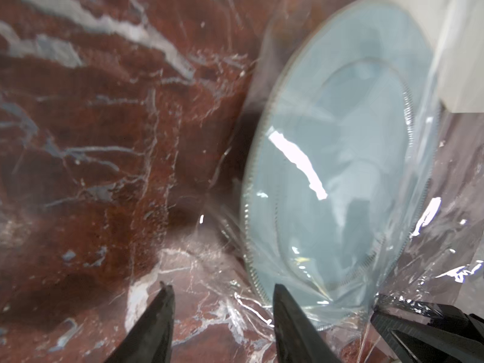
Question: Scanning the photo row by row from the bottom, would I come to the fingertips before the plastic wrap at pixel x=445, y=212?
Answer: Yes.

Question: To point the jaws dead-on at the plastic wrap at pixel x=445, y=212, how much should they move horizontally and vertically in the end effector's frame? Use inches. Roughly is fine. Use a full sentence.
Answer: Aligning the claw with the plastic wrap at pixel x=445, y=212 in gripper coordinates takes 14 in right and 4 in down.

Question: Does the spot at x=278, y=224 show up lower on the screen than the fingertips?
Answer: No.

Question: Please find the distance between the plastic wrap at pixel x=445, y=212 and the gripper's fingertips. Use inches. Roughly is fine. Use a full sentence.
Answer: The plastic wrap at pixel x=445, y=212 is located 16 in from the end effector's fingertips.

